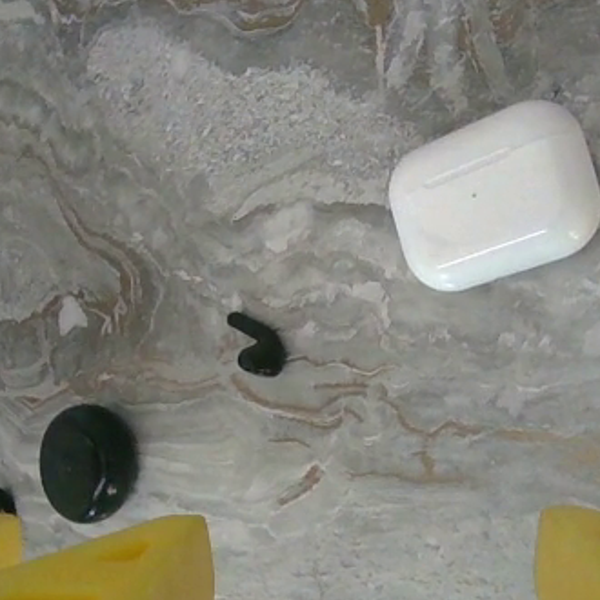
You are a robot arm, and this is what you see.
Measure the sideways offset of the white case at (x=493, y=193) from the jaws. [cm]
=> 3.3 centimeters to the right or so.
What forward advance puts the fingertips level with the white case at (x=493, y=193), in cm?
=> That'd be 11.5 centimeters.
